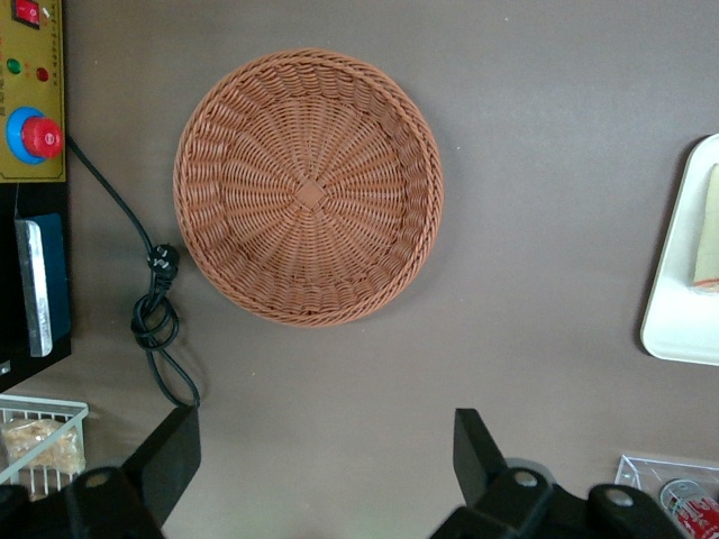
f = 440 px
Prompt: The reddish-brown woven basket seen at column 309, row 185 within 0.3 m of the fingers' ends? True or false?
Response: false

